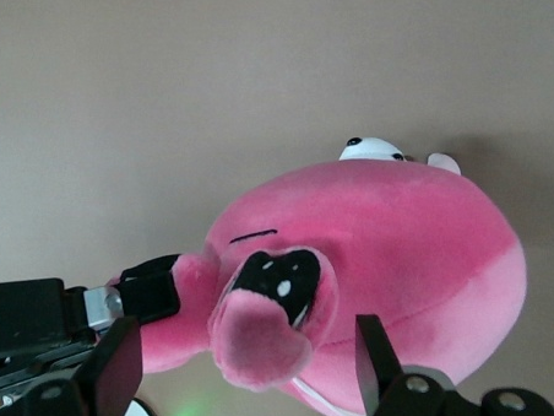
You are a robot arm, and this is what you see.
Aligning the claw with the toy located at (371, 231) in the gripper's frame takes 2.0 inches right and 0.9 inches up.
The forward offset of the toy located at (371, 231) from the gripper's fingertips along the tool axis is 1.7 inches.
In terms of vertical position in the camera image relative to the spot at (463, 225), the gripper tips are further down.
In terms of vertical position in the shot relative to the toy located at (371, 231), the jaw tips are further down.
